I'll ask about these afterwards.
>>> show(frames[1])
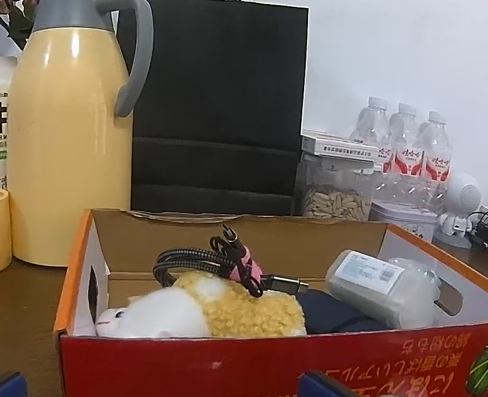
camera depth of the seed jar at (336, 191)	59.6 cm
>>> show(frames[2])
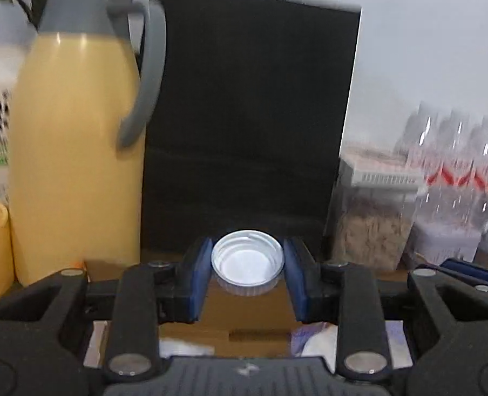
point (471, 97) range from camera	58.1 cm
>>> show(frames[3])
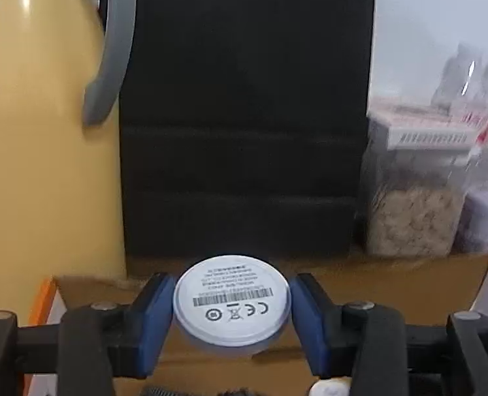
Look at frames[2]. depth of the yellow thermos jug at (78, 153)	32.1 cm
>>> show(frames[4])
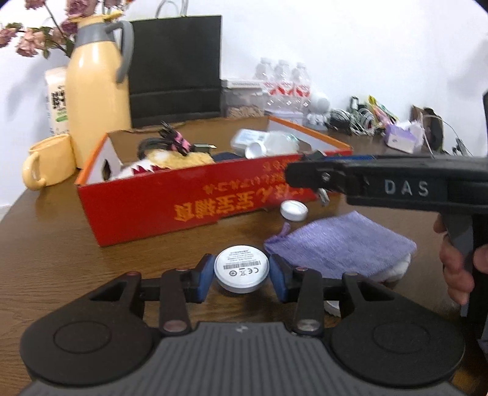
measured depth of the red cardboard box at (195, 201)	21.7 cm
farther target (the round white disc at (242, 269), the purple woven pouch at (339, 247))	The purple woven pouch
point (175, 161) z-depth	26.4 cm
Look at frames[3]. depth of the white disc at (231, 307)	13.6 cm
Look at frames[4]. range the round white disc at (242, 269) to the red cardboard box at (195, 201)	10.4 cm
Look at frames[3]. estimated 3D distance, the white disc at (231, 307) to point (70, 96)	21.3 cm
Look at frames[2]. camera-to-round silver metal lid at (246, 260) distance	13.8 cm
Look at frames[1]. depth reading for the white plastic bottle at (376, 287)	31.4 cm
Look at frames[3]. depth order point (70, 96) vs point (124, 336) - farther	Point (70, 96)
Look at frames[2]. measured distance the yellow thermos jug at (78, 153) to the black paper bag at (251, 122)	21.7 cm
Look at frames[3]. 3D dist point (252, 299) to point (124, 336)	4.5 cm
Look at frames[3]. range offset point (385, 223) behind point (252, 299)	34.4 cm
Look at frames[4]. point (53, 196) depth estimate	28.7 cm
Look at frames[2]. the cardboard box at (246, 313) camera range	35.8 cm
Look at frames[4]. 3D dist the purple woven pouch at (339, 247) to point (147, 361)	18.5 cm
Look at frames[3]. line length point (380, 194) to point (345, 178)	4.0 cm
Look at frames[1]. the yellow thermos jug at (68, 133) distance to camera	38.5 cm
